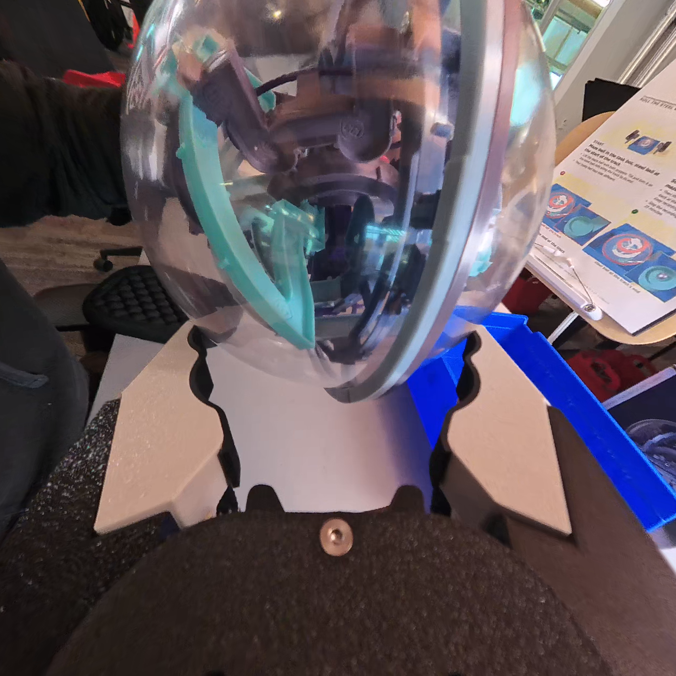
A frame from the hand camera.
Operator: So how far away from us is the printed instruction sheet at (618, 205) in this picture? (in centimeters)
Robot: It's roughly 41.6 centimeters from the lens.
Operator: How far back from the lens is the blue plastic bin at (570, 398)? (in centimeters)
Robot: The depth is 38.9 centimeters.
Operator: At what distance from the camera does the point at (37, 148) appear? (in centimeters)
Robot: Depth: 27.4 centimeters.
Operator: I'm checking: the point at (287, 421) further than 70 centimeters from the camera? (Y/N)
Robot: N
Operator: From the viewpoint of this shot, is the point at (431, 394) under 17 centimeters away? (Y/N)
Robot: N
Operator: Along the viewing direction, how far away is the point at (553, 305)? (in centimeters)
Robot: The camera is 230.5 centimeters from the point at (553, 305).
